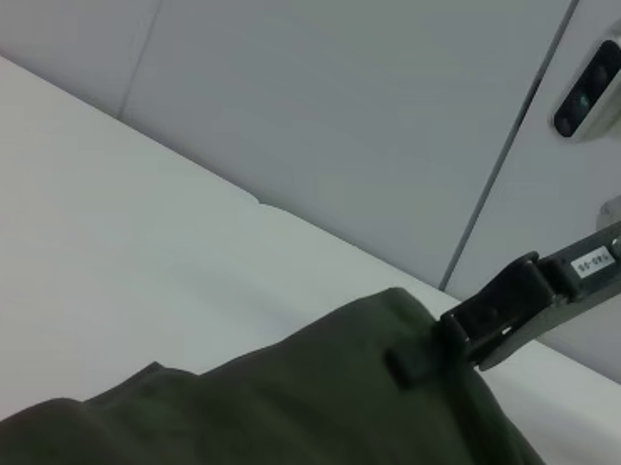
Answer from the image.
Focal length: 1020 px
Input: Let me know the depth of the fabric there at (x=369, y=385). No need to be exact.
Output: 20 inches
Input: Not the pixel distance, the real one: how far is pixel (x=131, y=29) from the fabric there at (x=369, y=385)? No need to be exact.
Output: 24 inches
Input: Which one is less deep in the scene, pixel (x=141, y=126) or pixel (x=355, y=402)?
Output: pixel (x=355, y=402)
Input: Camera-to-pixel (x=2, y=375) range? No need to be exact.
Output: 18 inches
